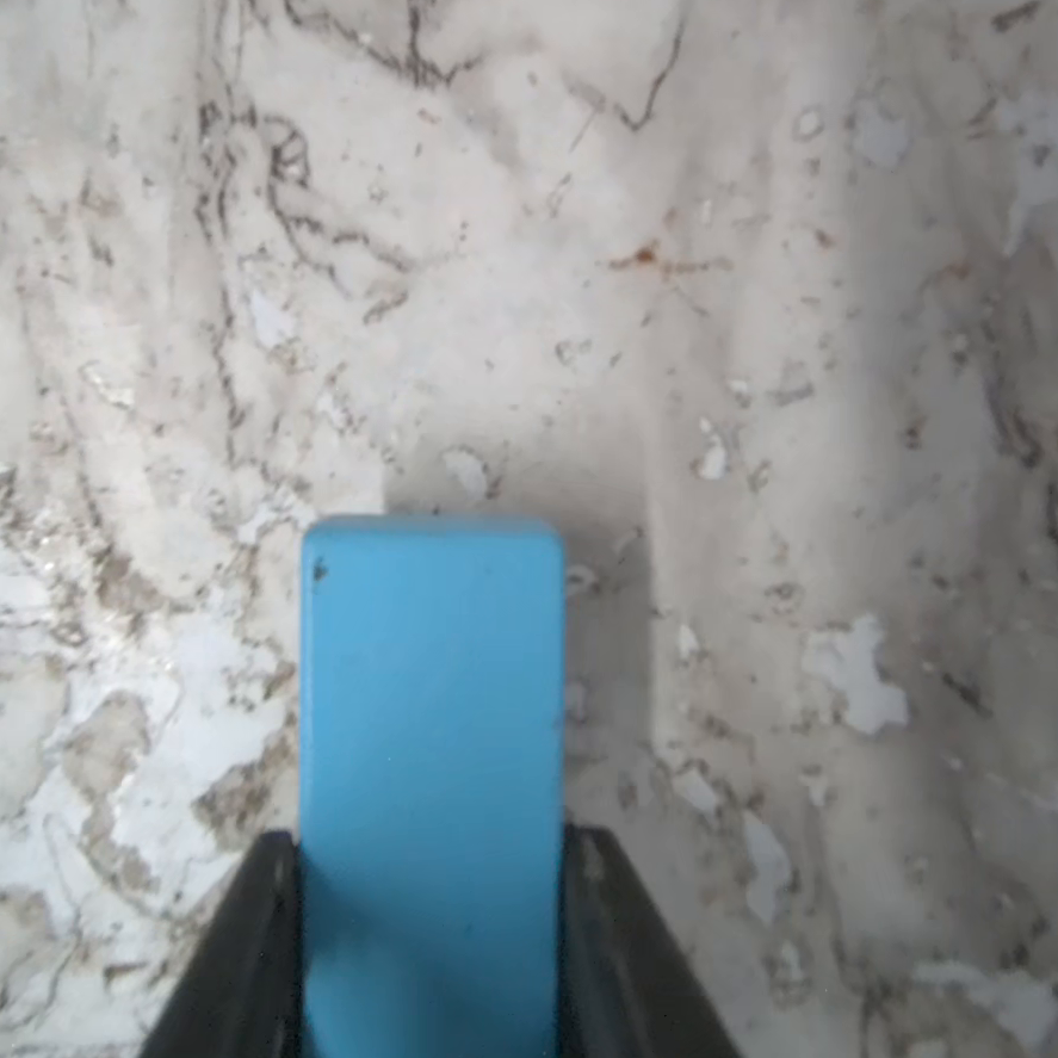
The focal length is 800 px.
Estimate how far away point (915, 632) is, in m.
0.108
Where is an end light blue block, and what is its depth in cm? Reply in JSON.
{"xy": [435, 599], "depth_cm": 8.5}
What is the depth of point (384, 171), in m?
0.111
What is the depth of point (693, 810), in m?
0.111
